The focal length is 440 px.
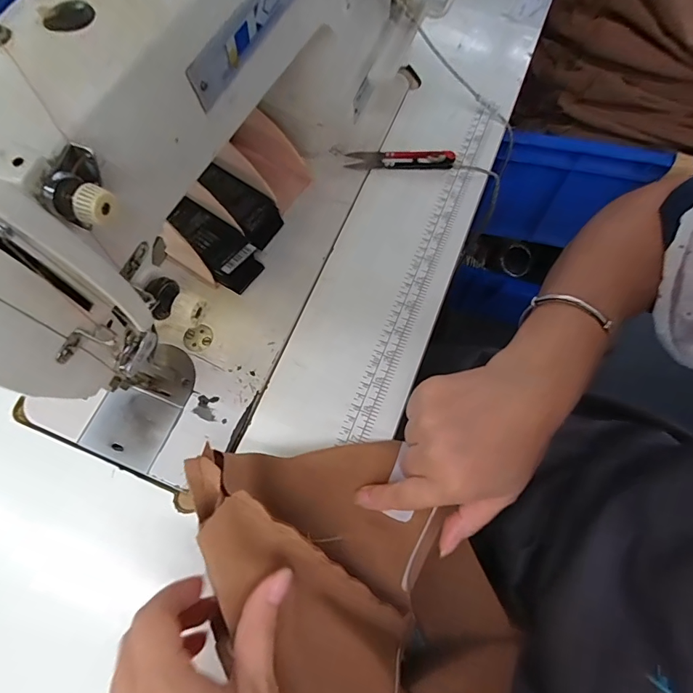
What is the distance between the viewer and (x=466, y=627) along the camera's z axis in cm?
36.2

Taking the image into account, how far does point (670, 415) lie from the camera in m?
0.498

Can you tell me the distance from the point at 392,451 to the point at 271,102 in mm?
313

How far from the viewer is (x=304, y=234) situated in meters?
0.417

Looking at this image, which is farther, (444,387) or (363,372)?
(363,372)

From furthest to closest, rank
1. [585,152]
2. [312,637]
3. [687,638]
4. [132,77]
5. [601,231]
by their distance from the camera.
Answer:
[585,152] > [601,231] > [312,637] > [687,638] > [132,77]

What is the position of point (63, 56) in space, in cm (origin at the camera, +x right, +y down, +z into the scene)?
(-11.8, -12.1, 18.4)

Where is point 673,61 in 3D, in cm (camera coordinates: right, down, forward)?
(36.7, -32.0, 49.4)

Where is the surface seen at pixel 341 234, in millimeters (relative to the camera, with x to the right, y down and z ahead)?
(-5, -106, 414)

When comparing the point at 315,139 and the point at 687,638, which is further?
the point at 315,139

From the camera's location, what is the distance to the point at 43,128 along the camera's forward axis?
0.174 m

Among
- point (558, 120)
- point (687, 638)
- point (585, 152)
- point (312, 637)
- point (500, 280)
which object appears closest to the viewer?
point (687, 638)

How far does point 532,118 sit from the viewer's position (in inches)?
24.79

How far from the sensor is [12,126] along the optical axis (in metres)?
0.170

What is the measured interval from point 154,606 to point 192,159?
0.240 m

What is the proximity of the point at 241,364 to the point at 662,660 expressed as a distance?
329 millimetres

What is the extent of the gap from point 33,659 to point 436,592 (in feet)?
1.262

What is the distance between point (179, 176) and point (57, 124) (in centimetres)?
6.3

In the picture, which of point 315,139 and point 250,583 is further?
point 315,139

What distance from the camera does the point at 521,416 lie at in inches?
10.51

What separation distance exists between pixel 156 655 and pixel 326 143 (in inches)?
16.27

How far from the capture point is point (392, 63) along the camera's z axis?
1.536 ft

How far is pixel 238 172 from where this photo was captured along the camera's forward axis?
1.314 ft
